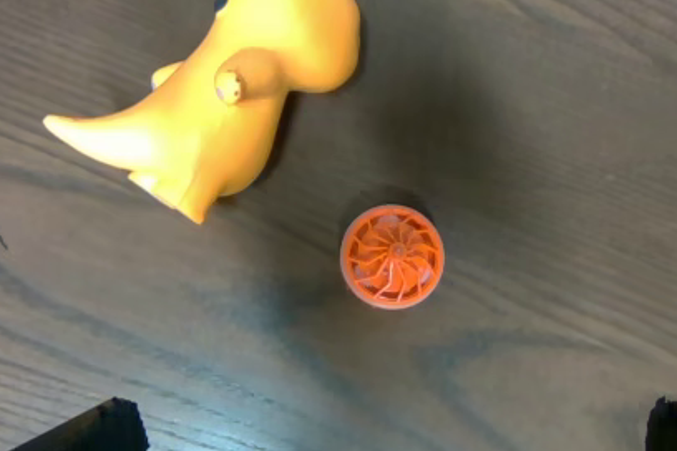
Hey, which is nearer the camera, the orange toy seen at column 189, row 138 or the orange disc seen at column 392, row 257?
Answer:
Looks like the orange toy.
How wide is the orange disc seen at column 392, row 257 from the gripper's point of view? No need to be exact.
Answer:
I'd estimate 5cm.
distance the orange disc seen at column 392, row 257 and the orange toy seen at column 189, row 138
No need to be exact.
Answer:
It's about 10cm.
